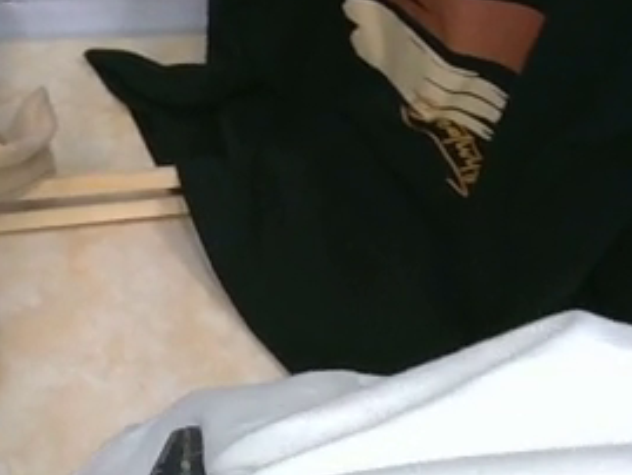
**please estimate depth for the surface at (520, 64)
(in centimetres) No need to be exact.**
Approx. 56cm

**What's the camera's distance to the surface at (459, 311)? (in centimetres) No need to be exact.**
Approx. 62cm

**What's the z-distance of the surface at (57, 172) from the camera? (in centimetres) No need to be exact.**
Approx. 68cm

